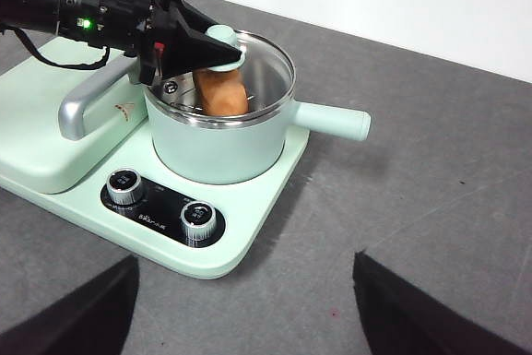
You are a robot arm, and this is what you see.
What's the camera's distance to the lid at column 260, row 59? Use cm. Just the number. 45.5
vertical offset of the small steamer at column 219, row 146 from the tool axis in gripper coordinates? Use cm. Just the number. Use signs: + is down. 5.1
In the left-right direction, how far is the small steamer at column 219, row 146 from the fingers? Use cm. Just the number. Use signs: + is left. 2.4
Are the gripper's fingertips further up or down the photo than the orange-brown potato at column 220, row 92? down
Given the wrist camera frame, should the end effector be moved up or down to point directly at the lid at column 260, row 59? up
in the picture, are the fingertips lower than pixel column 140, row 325 no
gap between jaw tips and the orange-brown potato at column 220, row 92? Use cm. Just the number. 31.6
